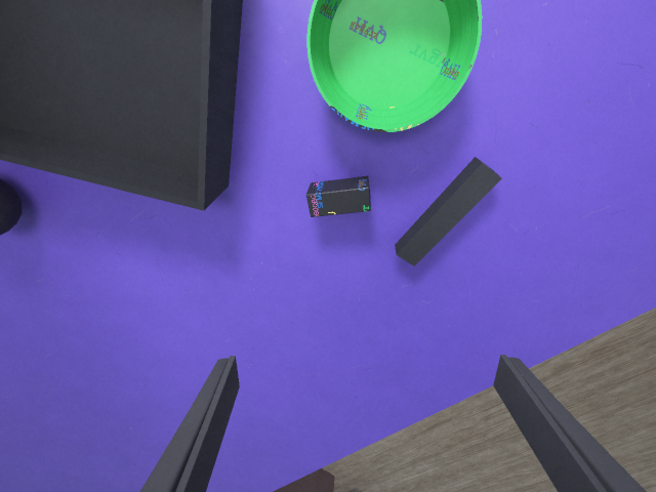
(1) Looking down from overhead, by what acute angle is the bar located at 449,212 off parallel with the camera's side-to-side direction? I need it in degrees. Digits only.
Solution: 57
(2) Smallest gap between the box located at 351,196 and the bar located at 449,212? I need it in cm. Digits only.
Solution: 5.1
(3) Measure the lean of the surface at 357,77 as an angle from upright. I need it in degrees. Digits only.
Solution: 90
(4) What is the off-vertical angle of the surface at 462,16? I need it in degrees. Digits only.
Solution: 14
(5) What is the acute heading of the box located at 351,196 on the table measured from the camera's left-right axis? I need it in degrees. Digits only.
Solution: 9
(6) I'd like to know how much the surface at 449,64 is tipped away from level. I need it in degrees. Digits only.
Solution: 74
